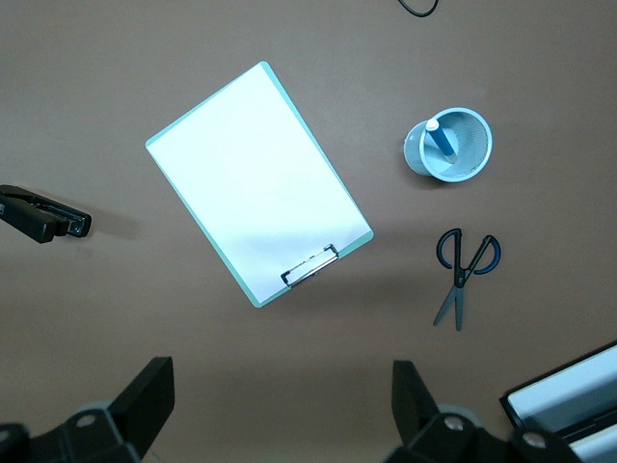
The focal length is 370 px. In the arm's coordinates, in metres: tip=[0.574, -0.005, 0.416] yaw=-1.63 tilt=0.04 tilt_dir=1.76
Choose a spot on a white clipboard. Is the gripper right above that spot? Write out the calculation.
White clipboard: pixel (243, 161)
Spot straight below the gripper: (310, 238)
Error right in the picture: about -0.100 m
Error up in the picture: about 0.117 m
Picture right, in the arm's axes = (cos(yaw), sin(yaw)) = (cos(-1.63), sin(-1.63)) = (-0.059, -0.998)
Picture up, in the arm's axes = (-sin(yaw), cos(yaw)) = (0.998, -0.059)
Move = error right * picture right + error up * picture up = -0.100 * (-0.059, -0.998) + 0.117 * (0.998, -0.059) = (0.123, 0.093) m
Target = tip + move = (0.574, -0.005) + (0.123, 0.093) = (0.697, 0.088) m
Length of the move = sqrt(0.123^2 + 0.093^2) = 0.154 m
Lined up (within 0.02 m)? 0.154 >= 0.02, so no
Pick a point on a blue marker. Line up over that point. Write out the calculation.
Blue marker: pixel (434, 129)
Spot straight below the gripper: (310, 238)
Error right in the picture: about 0.151 m
Error up in the picture: about 0.144 m
Picture right, in the arm's axes = (cos(yaw), sin(yaw)) = (cos(-1.63), sin(-1.63)) = (-0.059, -0.998)
Picture up, in the arm's axes = (-sin(yaw), cos(yaw)) = (0.998, -0.059)
Move = error right * picture right + error up * picture up = 0.151 * (-0.059, -0.998) + 0.144 * (0.998, -0.059) = (0.135, -0.159) m
Target = tip + move = (0.574, -0.005) + (0.135, -0.159) = (0.709, -0.164) m
Length of the move = sqrt(0.135^2 + (-0.159)^2) = 0.209 m
Lined up before moving (within 0.02 m)? 0.209 >= 0.02, so no
